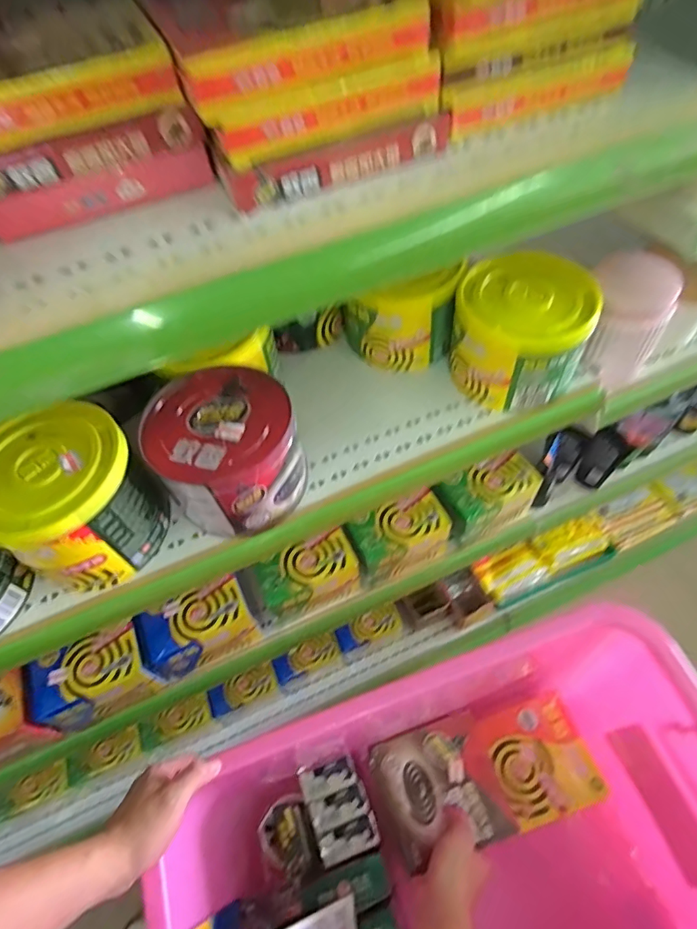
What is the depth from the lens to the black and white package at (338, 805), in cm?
59.9
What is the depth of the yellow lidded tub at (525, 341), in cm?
54.0
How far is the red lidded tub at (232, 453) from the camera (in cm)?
48.8
